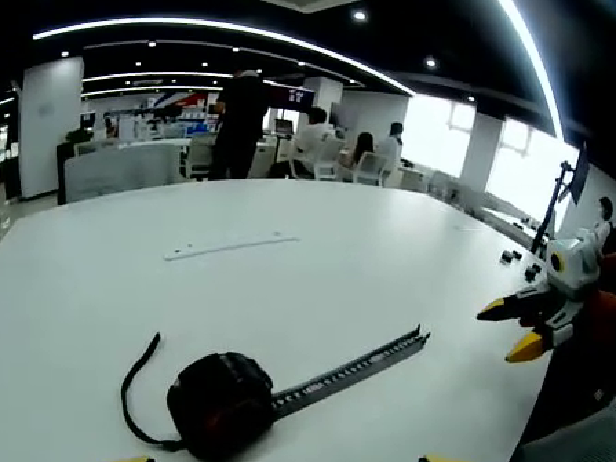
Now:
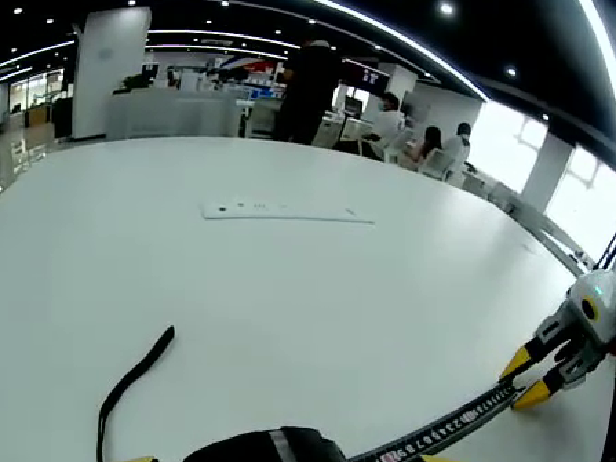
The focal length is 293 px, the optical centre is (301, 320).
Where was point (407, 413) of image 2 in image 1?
[332, 363]
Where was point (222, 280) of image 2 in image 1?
[189, 300]
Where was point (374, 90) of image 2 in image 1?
[302, 108]
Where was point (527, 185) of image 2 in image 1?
[464, 167]
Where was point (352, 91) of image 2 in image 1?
[281, 113]
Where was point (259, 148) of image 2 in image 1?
[204, 190]
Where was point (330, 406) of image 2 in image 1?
[274, 365]
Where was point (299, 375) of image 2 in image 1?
[251, 350]
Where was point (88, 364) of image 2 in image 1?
[107, 367]
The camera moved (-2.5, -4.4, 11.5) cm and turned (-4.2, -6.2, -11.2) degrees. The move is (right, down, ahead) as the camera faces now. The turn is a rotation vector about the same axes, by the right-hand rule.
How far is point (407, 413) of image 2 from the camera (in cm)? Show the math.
Same point in image 1: (332, 363)
Lens distortion: too large to triangulate
Estimated depth ≈ 23.5 cm
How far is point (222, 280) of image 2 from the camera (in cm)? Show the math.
Same point in image 1: (189, 300)
Lens distortion: too large to triangulate
Estimated depth ≈ 29.7 cm
